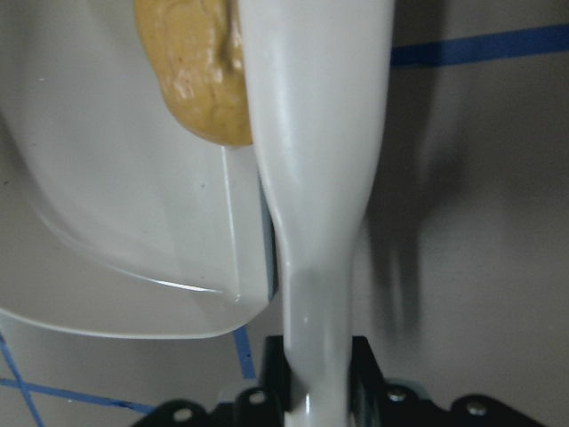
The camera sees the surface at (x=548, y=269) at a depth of 7.3in.
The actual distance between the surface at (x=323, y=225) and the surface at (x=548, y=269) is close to 4.8in.
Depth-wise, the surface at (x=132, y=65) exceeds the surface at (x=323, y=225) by 2.7in.
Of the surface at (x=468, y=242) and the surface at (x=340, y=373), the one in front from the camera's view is the surface at (x=340, y=373).
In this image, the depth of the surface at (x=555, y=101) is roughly 6.3in.
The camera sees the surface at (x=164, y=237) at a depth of 9.2in.
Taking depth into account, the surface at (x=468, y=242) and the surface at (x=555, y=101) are 2.7in apart.
